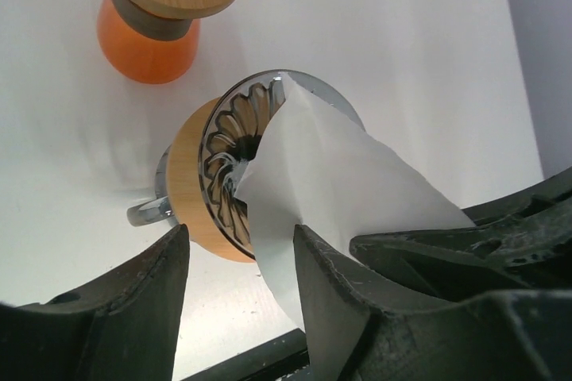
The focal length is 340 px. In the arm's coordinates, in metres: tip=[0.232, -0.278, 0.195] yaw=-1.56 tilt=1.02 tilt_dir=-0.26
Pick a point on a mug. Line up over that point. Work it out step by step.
Mug: at (206, 158)
Spot straight below the gripper: (222, 230)
Error right in the picture ~ -0.007 m
Error up in the picture ~ 0.037 m
Picture right, in the arm's axes = (cos(yaw), sin(yaw)) = (cos(-1.56), sin(-1.56)) = (0.011, -1.000)
Picture up, in the arm's axes = (-sin(yaw), cos(yaw)) = (1.000, 0.011)
Move = error right * picture right + error up * picture up = -0.007 * (0.011, -1.000) + 0.037 * (1.000, 0.011) = (0.037, 0.007) m
Goal = tip + move = (0.232, -0.278) + (0.037, 0.007) = (0.269, -0.271) m
Length of the move = sqrt(0.037**2 + 0.007**2) = 0.038 m
Lined up before moving (within 0.02 m)? 0.038 >= 0.02, so no
